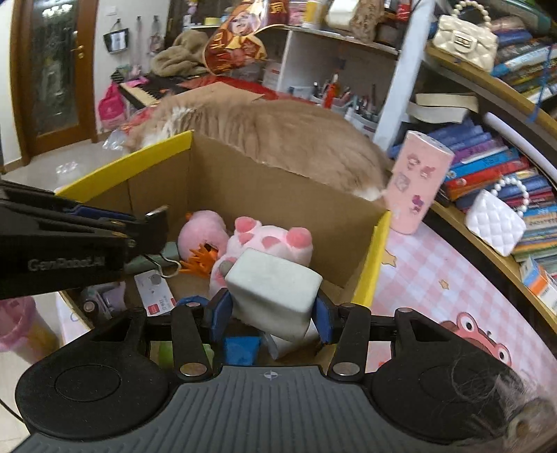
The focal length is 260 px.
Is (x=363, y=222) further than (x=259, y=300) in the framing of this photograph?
Yes

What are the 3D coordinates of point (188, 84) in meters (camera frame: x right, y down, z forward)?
(-0.282, -0.516, 0.780)

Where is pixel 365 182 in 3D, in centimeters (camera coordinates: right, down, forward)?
(16.1, -8.2, 41.0)

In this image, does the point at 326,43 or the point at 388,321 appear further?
the point at 326,43

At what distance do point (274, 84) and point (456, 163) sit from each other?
1.990 ft

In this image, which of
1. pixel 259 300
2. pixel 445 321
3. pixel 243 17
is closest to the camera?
pixel 259 300

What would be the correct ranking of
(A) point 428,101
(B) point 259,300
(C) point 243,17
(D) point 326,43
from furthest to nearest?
1. (D) point 326,43
2. (C) point 243,17
3. (A) point 428,101
4. (B) point 259,300

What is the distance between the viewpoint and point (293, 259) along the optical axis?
22.3cm

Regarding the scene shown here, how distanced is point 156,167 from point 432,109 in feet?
1.662

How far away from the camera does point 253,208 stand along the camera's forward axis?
292mm

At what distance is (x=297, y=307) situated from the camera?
0.118 meters

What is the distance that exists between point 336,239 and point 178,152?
0.198 m

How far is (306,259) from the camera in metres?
0.233

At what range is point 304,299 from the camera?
0.120m

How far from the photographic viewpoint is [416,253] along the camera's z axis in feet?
1.234

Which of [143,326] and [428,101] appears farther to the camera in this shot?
[428,101]

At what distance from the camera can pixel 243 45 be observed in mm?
662

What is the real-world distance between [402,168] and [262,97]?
0.424 metres

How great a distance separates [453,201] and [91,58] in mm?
2636

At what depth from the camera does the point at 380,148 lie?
464 mm

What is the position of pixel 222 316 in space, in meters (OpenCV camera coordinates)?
(-0.020, 0.037, 0.108)

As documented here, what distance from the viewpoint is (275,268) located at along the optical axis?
13.3cm

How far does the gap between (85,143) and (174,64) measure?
1.803 m
